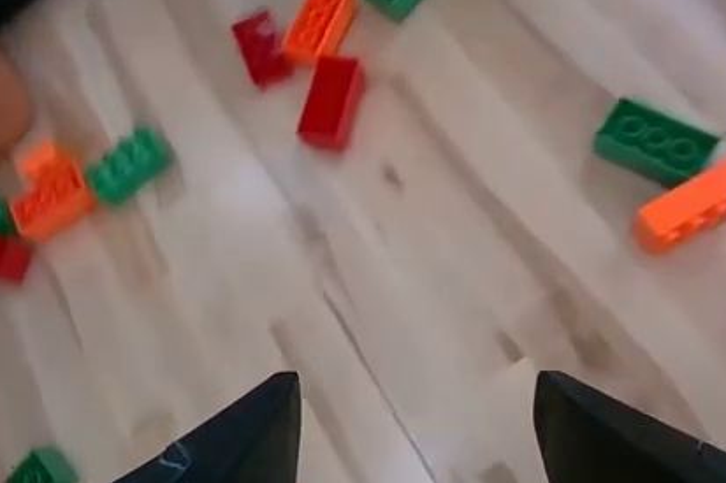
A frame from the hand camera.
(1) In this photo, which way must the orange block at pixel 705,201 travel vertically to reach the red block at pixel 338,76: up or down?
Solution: Up.
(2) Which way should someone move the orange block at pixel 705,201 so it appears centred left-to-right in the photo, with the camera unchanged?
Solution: Left.
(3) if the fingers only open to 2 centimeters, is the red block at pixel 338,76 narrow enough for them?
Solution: Nope.
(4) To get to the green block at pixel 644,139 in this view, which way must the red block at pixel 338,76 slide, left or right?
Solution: Right.
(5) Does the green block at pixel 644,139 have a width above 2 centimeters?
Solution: Yep.
